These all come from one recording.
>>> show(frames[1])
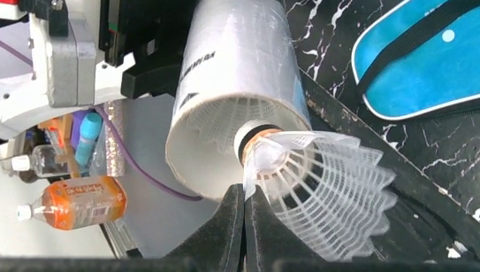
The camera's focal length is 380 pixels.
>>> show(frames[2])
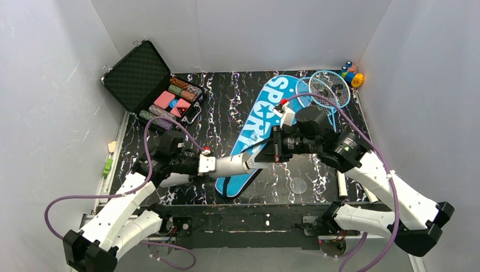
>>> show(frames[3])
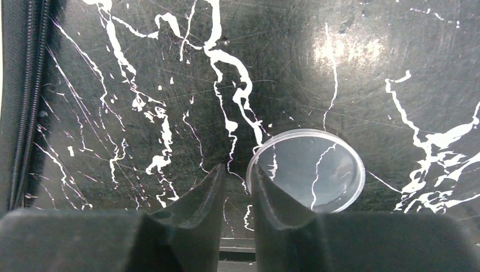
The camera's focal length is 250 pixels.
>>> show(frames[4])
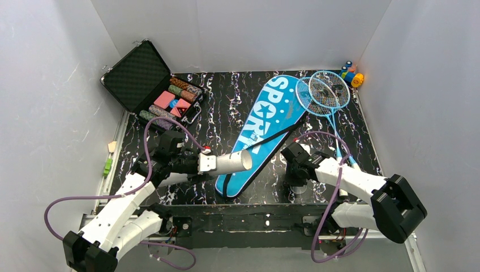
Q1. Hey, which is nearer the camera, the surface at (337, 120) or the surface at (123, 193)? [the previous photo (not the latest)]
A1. Pretty sure it's the surface at (337, 120).

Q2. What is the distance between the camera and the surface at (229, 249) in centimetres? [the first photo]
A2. 8.4 cm, roughly.

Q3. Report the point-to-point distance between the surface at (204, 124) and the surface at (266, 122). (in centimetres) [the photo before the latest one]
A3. It's about 3.5 cm.

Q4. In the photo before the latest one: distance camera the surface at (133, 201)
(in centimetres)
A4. Close to 18.5 cm.

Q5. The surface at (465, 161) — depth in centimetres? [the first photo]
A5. About 34.4 cm from the camera.

